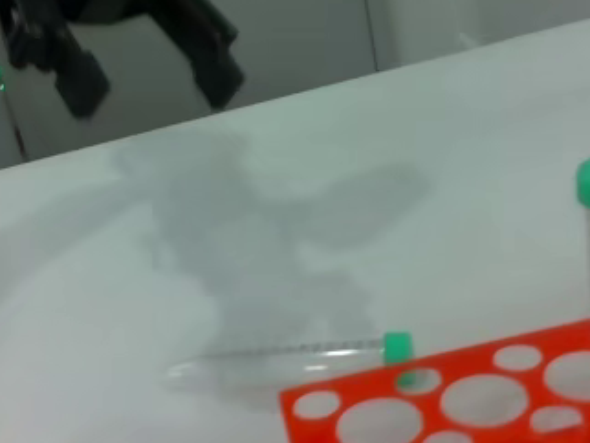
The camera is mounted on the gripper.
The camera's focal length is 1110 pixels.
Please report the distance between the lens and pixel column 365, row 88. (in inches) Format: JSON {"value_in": 37.8}
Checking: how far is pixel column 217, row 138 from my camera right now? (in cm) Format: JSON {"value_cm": 92.0}
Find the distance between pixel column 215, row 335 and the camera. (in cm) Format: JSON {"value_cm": 66.4}
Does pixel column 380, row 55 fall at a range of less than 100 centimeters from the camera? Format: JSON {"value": false}
